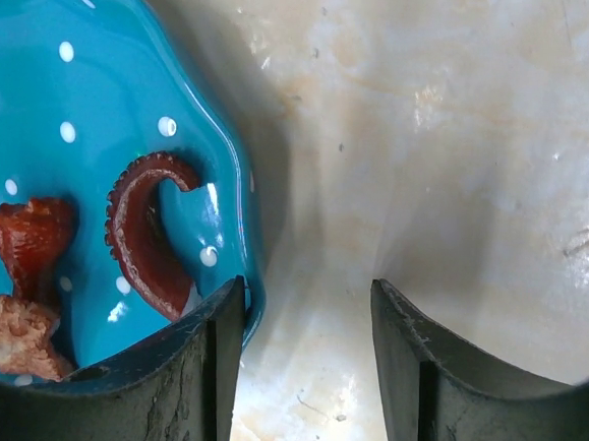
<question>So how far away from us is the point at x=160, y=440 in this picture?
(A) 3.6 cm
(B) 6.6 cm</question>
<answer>(B) 6.6 cm</answer>
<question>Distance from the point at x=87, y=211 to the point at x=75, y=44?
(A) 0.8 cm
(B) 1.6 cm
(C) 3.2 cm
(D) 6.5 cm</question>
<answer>(D) 6.5 cm</answer>
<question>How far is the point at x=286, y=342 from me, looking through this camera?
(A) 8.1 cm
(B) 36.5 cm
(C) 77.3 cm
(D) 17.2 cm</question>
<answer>(D) 17.2 cm</answer>
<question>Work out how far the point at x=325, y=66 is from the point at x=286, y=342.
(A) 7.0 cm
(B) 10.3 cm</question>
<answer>(B) 10.3 cm</answer>
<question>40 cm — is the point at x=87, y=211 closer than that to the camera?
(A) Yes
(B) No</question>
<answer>(A) Yes</answer>
